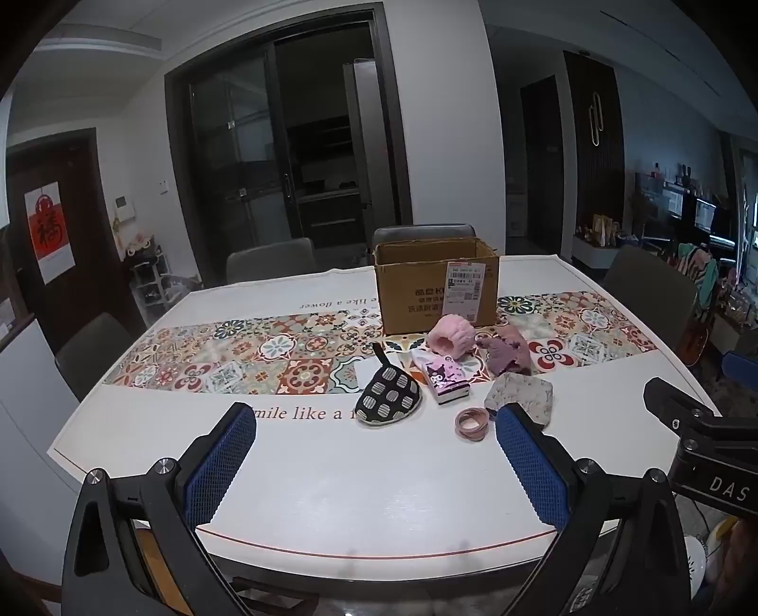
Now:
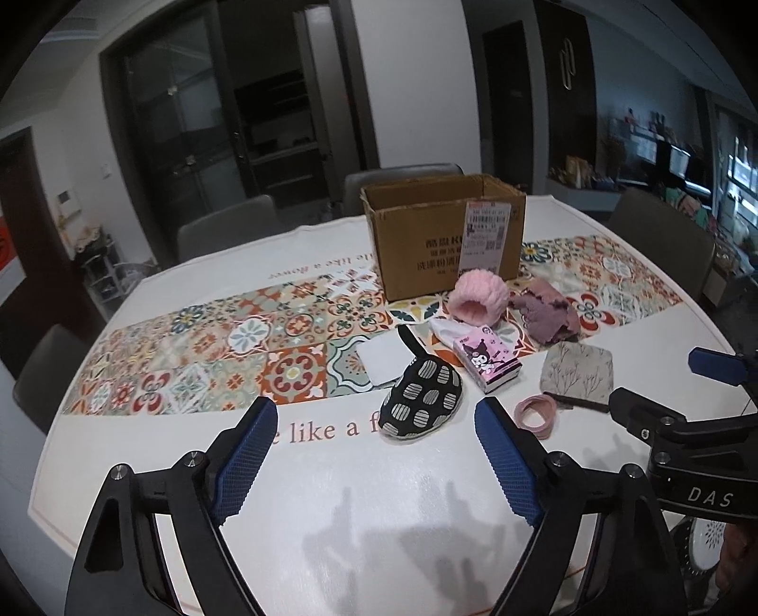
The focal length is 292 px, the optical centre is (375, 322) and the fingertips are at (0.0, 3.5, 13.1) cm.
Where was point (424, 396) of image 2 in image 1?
[387, 394]
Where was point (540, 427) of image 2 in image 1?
[472, 429]
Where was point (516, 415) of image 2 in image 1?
[458, 419]
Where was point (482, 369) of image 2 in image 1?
[436, 384]
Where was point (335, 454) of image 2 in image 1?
[323, 429]
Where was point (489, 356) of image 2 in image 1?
[444, 376]
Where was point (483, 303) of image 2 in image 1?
[450, 339]
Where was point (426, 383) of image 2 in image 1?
[388, 384]
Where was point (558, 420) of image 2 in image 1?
[490, 427]
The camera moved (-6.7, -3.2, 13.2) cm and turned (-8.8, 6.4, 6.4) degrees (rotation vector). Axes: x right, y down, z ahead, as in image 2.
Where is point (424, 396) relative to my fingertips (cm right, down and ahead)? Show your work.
Match in image 1: (387, 394)
Lens distortion: small
Corrected for the turn = (387, 394) rotated by (8.8, -6.4, -6.4) degrees = (360, 348)
Parallax in x = 360 - 424 = -64 px
Pixels from centre = 360 - 375 = -15 px
Depth = (focal length * move right - pixels from centre * move ahead) / parallax = (292 * (-6.7) - (-15) * 13.2) / (-64) = (-1956.4 - (-198)) / (-64) = -1758.4 / (-64) = 27.5 cm
Right of the camera ≈ 4.8 cm
Down from the camera ≈ 7.2 cm
From the fingertips = (right, down, depth) - fingertips = (4.8, 7.2, 27.5) - (0.0, 3.5, 13.1) = (4.8, 3.7, 14.4) cm
If I closed now, would that point be between the fingertips? no
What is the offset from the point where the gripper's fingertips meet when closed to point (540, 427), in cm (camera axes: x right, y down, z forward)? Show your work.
Match in image 1: (472, 429)
Lens distortion: too large to triangulate
Depth by eye ≈ 24.1 cm
Right of the camera ≈ 16.2 cm
Down from the camera ≈ 10.3 cm
From the fingertips = (right, down, depth) - fingertips = (16.2, 10.3, 24.1) - (0.0, 3.5, 13.1) = (16.2, 6.8, 11.0) cm
If I closed now, would that point be between the fingertips? no
